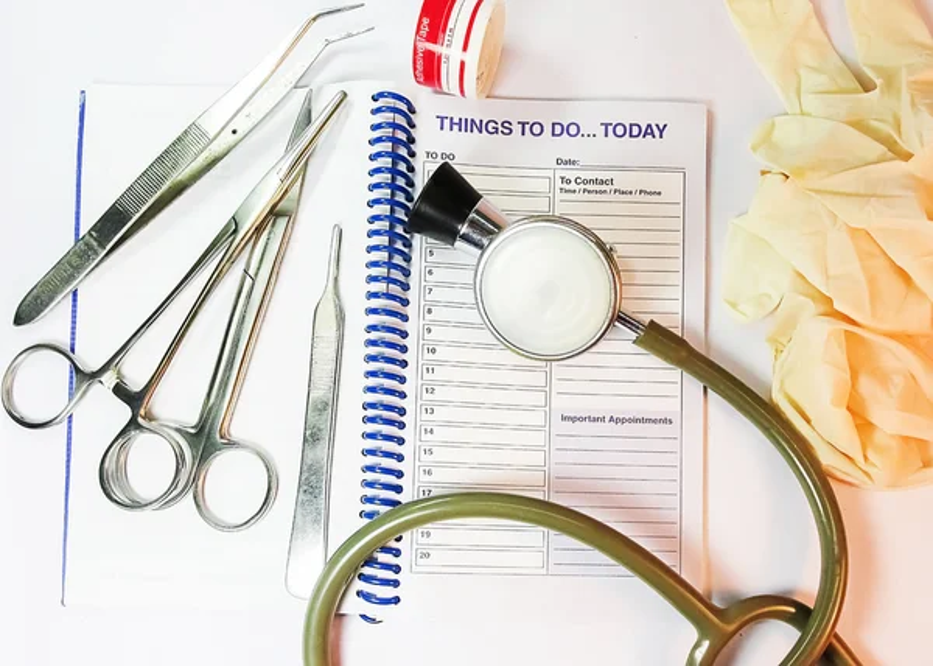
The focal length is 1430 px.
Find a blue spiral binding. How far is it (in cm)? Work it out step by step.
Location: (384, 333)
Endpoints: (370, 618), (394, 95)
Span in the image = sqrt((394 - 370)^2 + (618 - 95)^2) = 524 px
Actual span ≈ 16.8 cm
Distance from the camera = focal length * actual span / span in the image = 1430 * 16.8 / 524 = 45.8 cm
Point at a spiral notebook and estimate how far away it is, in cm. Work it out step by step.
Location: (414, 354)
Endpoints: (73, 419), (703, 311)
Span in the image = sqrt((703 - 73)^2 + (419 - 311)^2) = 639 px
Actual span ≈ 20.6 cm
Distance from the camera = focal length * actual span / span in the image = 1430 * 20.6 / 639 = 46.1 cm
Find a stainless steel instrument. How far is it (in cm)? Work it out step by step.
Location: (319, 438)
Endpoints: (304, 596), (338, 226)
Span in the image = sqrt((338 - 304)^2 + (596 - 226)^2) = 372 px
Actual span ≈ 11.9 cm
Distance from the camera = focal length * actual span / span in the image = 1430 * 11.9 / 372 = 45.7 cm
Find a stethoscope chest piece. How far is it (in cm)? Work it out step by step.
Location: (548, 288)
Endpoints: (481, 254), (613, 322)
Span in the image = sqrt((613 - 481)^2 + (322 - 254)^2) = 148 px
Actual span ≈ 4.6 cm
Distance from the camera = focal length * actual span / span in the image = 1430 * 4.6 / 148 = 44.4 cm
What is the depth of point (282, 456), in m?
0.462
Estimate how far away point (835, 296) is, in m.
0.447
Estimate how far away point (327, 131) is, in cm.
46.4
